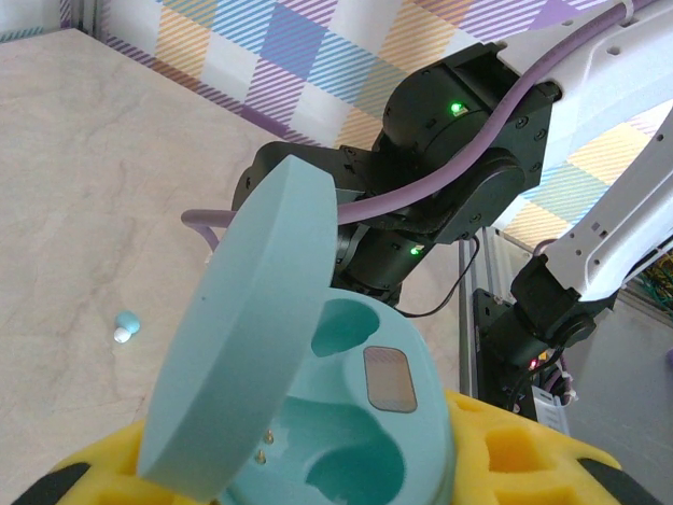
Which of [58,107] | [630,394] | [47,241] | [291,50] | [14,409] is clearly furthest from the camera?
[291,50]

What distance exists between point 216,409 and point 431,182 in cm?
17.1

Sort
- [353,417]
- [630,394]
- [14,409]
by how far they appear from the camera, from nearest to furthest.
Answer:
[353,417], [14,409], [630,394]

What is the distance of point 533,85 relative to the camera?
0.668ft

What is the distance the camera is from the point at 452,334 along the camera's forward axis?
52.7 centimetres

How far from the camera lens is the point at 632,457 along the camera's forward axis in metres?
0.50

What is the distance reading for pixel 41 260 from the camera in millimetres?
360

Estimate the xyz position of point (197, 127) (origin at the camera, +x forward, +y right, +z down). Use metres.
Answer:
(0.609, -0.202, -0.181)

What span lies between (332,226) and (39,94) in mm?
615

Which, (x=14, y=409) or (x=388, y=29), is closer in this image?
(x=14, y=409)

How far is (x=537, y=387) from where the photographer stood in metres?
0.55

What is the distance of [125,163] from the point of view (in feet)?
1.61

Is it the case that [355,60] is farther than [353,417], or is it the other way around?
[355,60]

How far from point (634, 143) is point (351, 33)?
1.553 ft

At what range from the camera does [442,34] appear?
63.1 centimetres

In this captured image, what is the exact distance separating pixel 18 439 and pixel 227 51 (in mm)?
640

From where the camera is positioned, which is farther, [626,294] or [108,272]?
[626,294]

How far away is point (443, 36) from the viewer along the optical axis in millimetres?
631

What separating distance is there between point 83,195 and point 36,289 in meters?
0.13

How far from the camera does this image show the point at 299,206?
0.06m

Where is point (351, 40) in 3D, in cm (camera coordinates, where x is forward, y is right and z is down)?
(66.0, 2.3, -33.1)

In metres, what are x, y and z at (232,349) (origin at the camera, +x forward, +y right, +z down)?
(0.049, -0.012, 0.011)

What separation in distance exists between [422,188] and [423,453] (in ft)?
0.51
